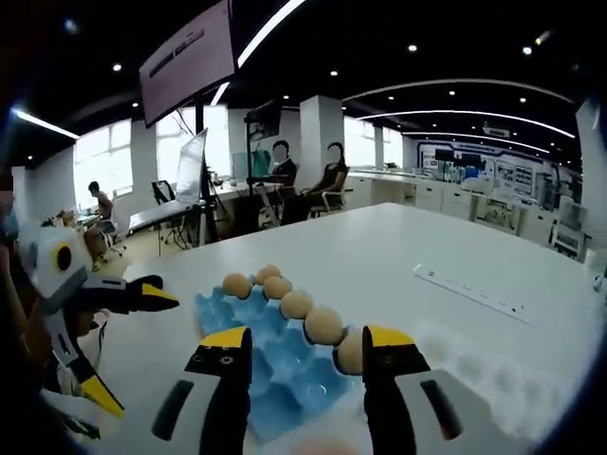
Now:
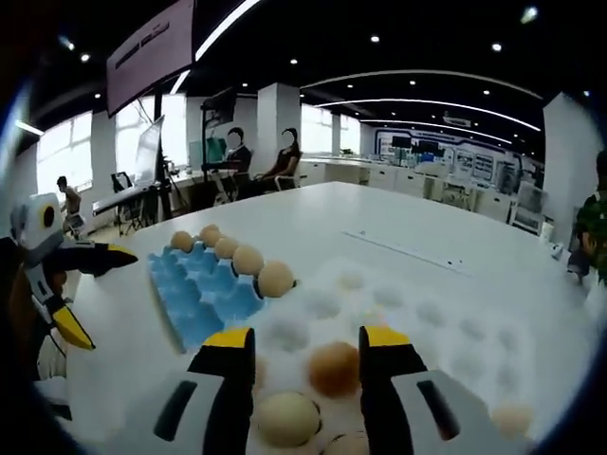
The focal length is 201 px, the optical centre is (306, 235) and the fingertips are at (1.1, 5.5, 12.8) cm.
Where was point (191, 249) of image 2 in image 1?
[247, 296]
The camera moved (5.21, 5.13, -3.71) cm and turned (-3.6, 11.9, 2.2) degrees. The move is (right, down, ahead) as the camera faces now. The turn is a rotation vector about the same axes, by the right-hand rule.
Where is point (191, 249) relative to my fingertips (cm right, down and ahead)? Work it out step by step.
In image 1: (247, 296)
Lens distortion: large, but it mostly cancels out here
With the camera's turn undone = (247, 296) rotated by (3.6, -11.9, -2.2) degrees = (202, 290)
Parallax in y = 290 - 249 = 41 px
Pixels from centre = 290 - 235 = 55 px
Depth = (focal length * move down - pixels from centre * move ahead) / parallax = (201 * 5.13 - 55 * (-3.71)) / 41 = (1031.13 - (-204.05)) / 41 = 1235.18 / 41 = 30.1 cm
Right of the camera: about -19.7 cm
Down from the camera: about 2.5 cm
From the fingertips = (right, down, depth) - fingertips = (-19.7, 2.5, 30.1) - (1.1, 5.5, 12.8) = (-20.8, -3.0, 17.3) cm
Between the fingers? no
